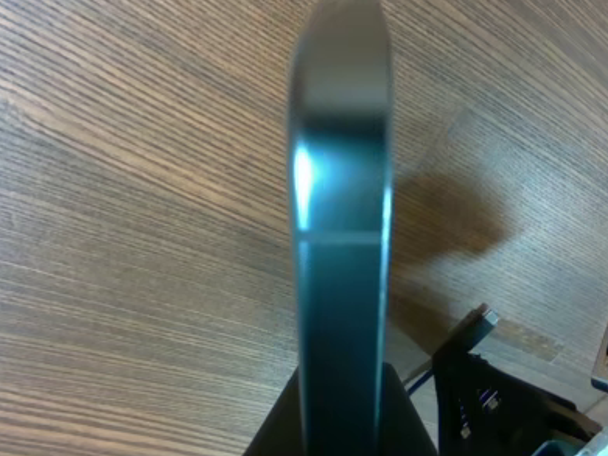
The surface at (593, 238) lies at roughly 11.9 inches from the camera.
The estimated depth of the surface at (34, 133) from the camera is 7.8 inches.
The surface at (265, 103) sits 8.5 inches from the camera.
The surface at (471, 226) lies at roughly 10.7 inches from the camera.
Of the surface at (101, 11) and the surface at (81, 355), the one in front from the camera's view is the surface at (101, 11).
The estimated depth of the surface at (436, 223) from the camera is 10.5 inches.
